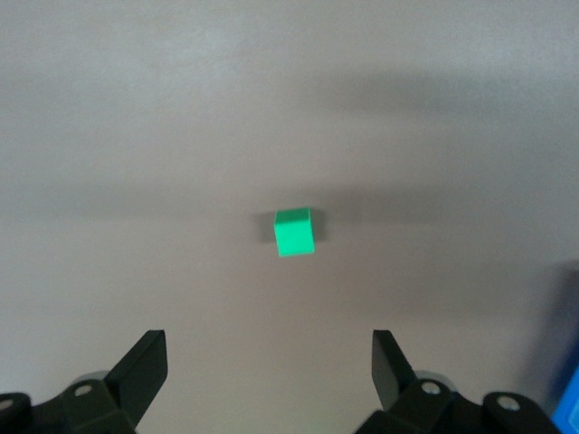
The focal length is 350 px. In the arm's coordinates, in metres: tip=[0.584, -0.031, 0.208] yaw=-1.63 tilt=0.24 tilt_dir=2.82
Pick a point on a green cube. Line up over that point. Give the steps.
Green cube: at (292, 226)
Where the gripper would land: (291, 233)
Error right in the picture ≈ 0.001 m
Error up in the picture ≈ 0.007 m
Picture right, in the arm's axes = (cos(yaw), sin(yaw)) = (cos(-1.63), sin(-1.63)) = (-0.059, -0.998)
Picture up, in the arm's axes = (-sin(yaw), cos(yaw)) = (0.998, -0.059)
Move = error right · picture right + error up · picture up = 0.001 · (-0.059, -0.998) + 0.007 · (0.998, -0.059) = (0.007, -0.001) m
New position = tip + move = (0.584, -0.031) + (0.007, -0.001) = (0.591, -0.032) m
Length of the move = √(0.007² + (-0.001)²) = 0.007 m
Lined up before moving (within 0.02 m)? 0.007 < 0.02, so yes
